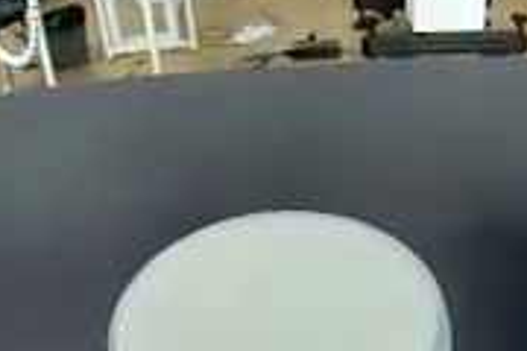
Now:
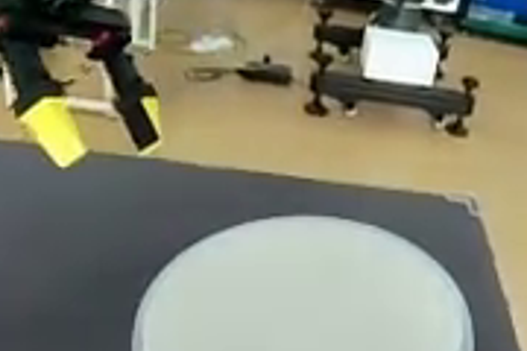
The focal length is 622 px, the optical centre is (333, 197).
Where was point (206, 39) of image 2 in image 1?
[247, 29]
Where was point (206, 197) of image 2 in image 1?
[312, 88]
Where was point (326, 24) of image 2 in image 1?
out of view
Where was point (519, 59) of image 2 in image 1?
out of view
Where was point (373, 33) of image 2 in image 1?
out of view
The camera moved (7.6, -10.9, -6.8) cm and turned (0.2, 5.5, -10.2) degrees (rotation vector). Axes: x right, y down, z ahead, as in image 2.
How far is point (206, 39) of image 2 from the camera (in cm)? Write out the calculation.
Same point in image 1: (247, 29)
Lens distortion: too large to triangulate
Estimated depth ≈ 293.5 cm
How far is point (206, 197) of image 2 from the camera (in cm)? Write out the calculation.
Same point in image 1: (312, 88)
Lens distortion: small
Corrected for the turn = (312, 88) rotated by (-0.2, -5.5, 10.2) degrees = (272, 82)
Shift in y = 82 − 197 = -115 px
Pixels from centre = 82 − 197 = -115 px
Depth = (focal length × move down − pixels from centre × move ahead) ÷ shift = (622 × (-10.9) − (-115) × (-6.8)) ÷ (-115) = (-6779.8 − 782) ÷ (-115) = -7561.8 ÷ (-115) = 65.8 cm
